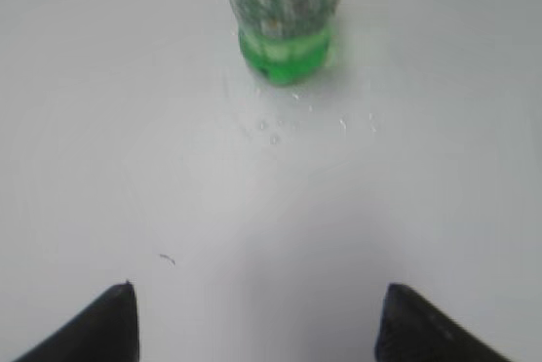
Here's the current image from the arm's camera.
Question: Which way and how far, horizontally and vertically, to line the fingers up with the green bottle (cm)? No need to be exact.
Answer: 1 to the right and 7 up

Question: Is the green bottle beyond where the jaws end up after a 6 cm advance along their pointing direction? (yes/no)
Answer: yes

